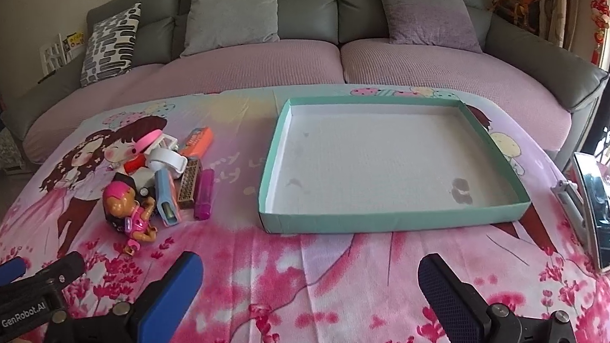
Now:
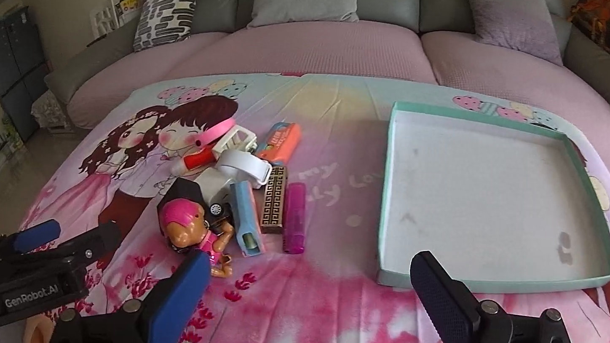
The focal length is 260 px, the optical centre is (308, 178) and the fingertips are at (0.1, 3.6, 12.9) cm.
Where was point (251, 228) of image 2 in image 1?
[167, 198]
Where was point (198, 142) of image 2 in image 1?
[133, 150]
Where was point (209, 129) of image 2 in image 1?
[142, 139]
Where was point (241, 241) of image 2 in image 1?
[161, 210]
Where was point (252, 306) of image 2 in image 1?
[170, 260]
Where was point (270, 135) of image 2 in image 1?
[189, 138]
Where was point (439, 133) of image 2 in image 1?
[331, 118]
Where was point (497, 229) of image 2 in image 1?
[382, 183]
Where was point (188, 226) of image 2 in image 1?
[121, 200]
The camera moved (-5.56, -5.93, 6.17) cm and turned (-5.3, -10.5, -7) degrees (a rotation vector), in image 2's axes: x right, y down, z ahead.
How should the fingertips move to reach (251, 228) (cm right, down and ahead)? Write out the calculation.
In image 1: (167, 198)
Lens distortion: large, but it has little effect on this depth
Corrected for the turn = (167, 198) rotated by (5.3, 10.5, 7) degrees = (224, 160)
Parallax in y = 160 - 228 = -68 px
Pixels from centre = 160 - 178 = -18 px
Depth = (focal length · move down - pixels from centre · move ahead) / parallax = (260 · (-5.93) - (-18) · 6.17) / (-68) = (-1541.8 - (-111.06)) / (-68) = -1430.74 / (-68) = 21.0 cm
Right of the camera ≈ -4.7 cm
Down from the camera ≈ 4.2 cm
Offset = (right, down, depth) - fingertips = (-4.7, 4.2, 21.0) - (0.1, 3.6, 12.9) = (-4.8, 0.6, 8.1) cm
Between the fingers? no
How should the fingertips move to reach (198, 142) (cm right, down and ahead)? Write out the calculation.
In image 1: (133, 150)
Lens distortion: too large to triangulate
Depth ≈ 31.2 cm
Right of the camera ≈ -14.2 cm
Down from the camera ≈ -4.6 cm
Offset = (right, down, depth) - fingertips = (-14.2, -4.6, 31.2) - (0.1, 3.6, 12.9) = (-14.3, -8.2, 18.3) cm
Between the fingers? no
